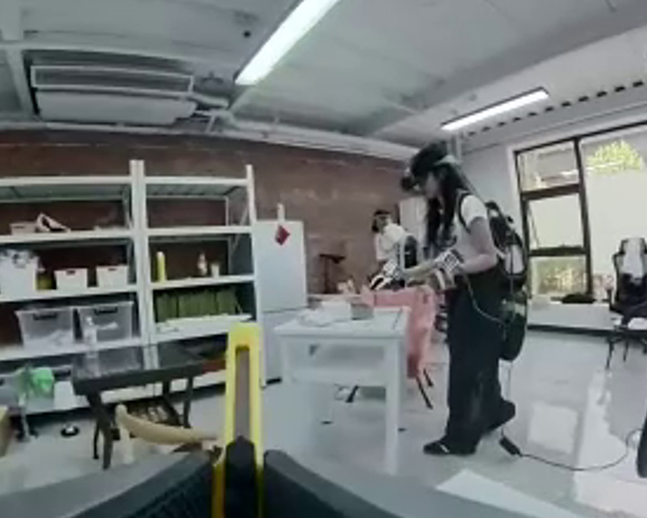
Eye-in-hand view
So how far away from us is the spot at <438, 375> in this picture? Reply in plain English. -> Close to 10.2 feet.
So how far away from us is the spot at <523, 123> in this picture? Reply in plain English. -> Close to 15.0 feet.
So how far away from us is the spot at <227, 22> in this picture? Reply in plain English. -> Close to 7.4 feet.
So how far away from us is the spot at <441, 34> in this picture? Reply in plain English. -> Close to 8.8 feet.
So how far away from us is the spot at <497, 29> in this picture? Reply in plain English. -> Close to 8.5 feet.
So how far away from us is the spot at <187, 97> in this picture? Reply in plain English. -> Close to 9.1 feet.
